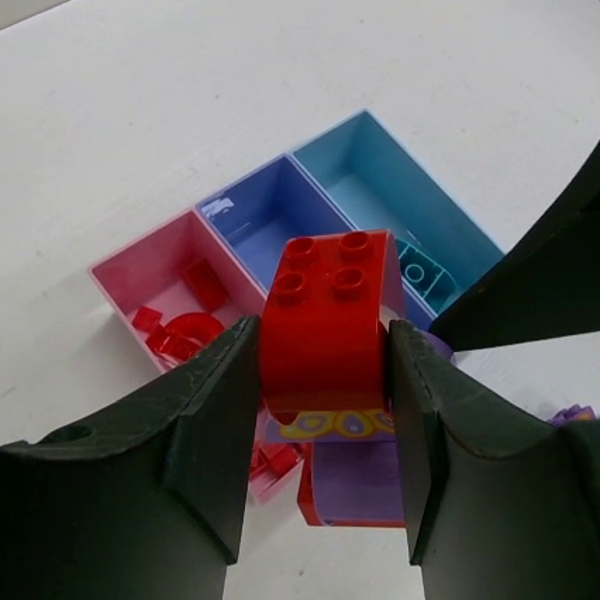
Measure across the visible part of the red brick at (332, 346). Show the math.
True size ≈ 4.9 cm
Edges: (326, 237), (336, 408)
Size in pixels = √((336 − 326)² + (408 − 237)²) = 171 px
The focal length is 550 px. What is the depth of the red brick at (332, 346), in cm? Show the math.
Distance = focal length × true size / size in pixels = 550 × 4.9 / 171 = 15.8 cm
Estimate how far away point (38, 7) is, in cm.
47.2
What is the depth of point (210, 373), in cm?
10.2
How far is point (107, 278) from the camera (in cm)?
33.3
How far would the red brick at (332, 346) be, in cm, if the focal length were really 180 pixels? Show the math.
Distance = focal length × true size / size in pixels = 180 × 4.9 / 171 = 5.2 cm
